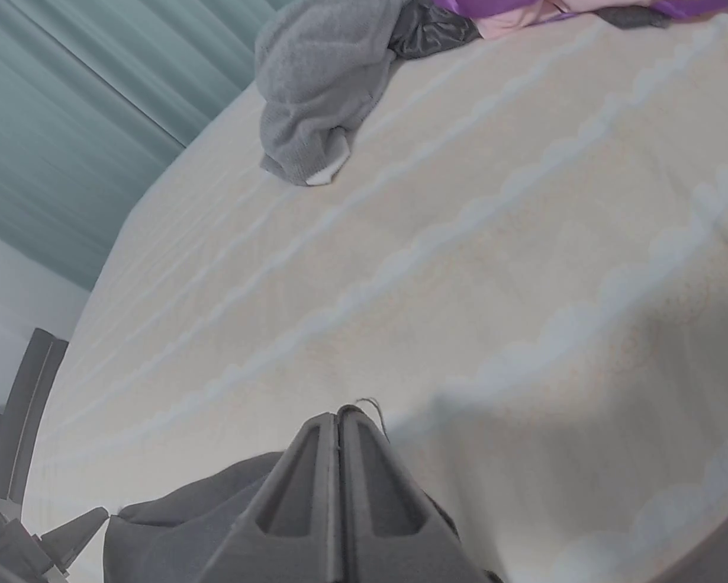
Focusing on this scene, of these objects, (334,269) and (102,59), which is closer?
(334,269)

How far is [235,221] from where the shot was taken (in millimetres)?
328

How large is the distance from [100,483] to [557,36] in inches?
25.24

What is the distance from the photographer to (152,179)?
1.358 meters

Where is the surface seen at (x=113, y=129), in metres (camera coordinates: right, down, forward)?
(-1.238, -0.788, 1.092)

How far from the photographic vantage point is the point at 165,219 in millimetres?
579

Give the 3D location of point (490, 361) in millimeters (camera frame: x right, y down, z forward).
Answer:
(52, 29, 122)

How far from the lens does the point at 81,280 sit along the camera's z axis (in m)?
1.803

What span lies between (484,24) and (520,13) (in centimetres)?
3.7

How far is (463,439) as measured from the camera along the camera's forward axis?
0.114 meters

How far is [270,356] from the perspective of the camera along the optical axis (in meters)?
0.195

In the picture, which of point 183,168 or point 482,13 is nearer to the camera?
point 482,13

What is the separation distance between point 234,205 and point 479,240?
0.313 metres

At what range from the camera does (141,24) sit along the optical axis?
787 mm

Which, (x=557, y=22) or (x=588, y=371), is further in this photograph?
(x=557, y=22)

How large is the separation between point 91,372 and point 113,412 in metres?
0.229

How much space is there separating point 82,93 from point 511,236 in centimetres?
182.1

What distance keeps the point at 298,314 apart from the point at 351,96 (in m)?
0.219

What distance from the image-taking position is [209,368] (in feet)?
0.744

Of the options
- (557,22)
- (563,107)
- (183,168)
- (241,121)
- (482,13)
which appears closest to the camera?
(563,107)

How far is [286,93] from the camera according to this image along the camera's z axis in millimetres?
230

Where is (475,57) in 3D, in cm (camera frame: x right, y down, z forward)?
(10.5, -20.4, 22.2)

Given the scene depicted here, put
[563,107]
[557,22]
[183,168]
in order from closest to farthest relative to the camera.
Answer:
1. [563,107]
2. [557,22]
3. [183,168]
